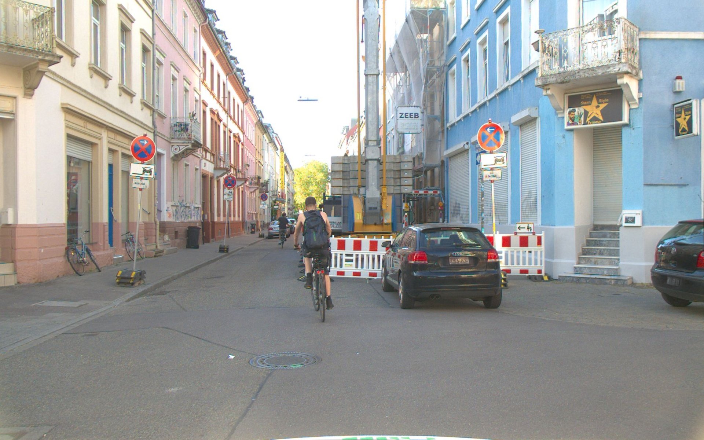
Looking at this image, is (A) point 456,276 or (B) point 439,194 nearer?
(A) point 456,276

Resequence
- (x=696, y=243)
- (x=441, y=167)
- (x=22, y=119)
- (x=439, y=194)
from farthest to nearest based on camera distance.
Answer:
(x=441, y=167), (x=439, y=194), (x=22, y=119), (x=696, y=243)

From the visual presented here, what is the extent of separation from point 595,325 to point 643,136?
20.0ft

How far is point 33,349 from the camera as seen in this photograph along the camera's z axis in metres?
7.46

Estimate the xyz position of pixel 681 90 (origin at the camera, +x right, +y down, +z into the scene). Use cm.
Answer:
(694, -258, 1270)

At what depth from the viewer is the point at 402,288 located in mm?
10504

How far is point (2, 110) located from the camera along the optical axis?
41.8 ft

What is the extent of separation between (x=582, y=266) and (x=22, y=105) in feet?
42.4

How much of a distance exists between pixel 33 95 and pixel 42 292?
411 cm

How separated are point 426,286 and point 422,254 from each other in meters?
0.52

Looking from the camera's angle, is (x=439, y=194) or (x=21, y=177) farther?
(x=439, y=194)

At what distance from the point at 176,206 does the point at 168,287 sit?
12.7 meters

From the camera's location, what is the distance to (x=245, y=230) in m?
53.1

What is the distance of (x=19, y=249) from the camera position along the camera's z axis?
12.9m

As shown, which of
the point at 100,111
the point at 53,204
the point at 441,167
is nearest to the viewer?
the point at 53,204

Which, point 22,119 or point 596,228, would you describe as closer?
point 22,119

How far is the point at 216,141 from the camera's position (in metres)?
38.3

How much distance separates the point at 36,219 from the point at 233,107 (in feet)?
115

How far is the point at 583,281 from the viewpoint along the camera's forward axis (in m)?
13.3

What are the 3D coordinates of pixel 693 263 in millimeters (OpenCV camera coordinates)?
(5041, 677, 8880)

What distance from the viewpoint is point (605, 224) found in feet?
47.1

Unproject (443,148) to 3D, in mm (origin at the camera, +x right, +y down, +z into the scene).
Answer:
(3825, -2870, 26263)

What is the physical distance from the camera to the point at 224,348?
723 cm
